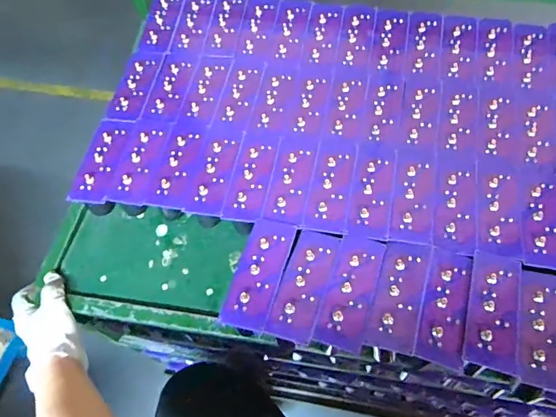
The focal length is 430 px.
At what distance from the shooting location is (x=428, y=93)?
2.066ft

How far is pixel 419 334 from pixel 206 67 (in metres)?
0.504

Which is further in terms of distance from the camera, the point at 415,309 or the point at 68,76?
the point at 68,76

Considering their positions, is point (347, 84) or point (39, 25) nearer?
point (347, 84)

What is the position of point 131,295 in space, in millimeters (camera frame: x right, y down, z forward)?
(-189, 113, 576)

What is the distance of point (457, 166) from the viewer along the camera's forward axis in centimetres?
57.3

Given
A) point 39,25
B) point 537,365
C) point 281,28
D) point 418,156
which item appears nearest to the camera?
point 537,365

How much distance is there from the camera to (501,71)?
0.636m

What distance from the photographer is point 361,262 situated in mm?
514

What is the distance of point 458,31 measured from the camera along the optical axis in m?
0.669

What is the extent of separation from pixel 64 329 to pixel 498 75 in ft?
2.285

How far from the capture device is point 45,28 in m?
2.357

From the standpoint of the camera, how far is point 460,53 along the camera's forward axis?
0.658 metres

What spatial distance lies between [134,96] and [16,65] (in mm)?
2173

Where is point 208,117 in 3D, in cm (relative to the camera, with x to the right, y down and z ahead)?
(-10.2, -13.4, 64.5)

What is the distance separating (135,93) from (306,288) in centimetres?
40.5

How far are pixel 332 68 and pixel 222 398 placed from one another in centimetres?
52.0

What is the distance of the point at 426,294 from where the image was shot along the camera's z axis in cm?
48.5

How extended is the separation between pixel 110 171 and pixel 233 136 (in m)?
0.175

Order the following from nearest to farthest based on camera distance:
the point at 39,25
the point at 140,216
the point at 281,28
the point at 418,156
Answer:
the point at 418,156 < the point at 140,216 < the point at 281,28 < the point at 39,25

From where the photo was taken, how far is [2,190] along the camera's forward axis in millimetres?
1829

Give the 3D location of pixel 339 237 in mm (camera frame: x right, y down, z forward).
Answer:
(78, 35, 534)
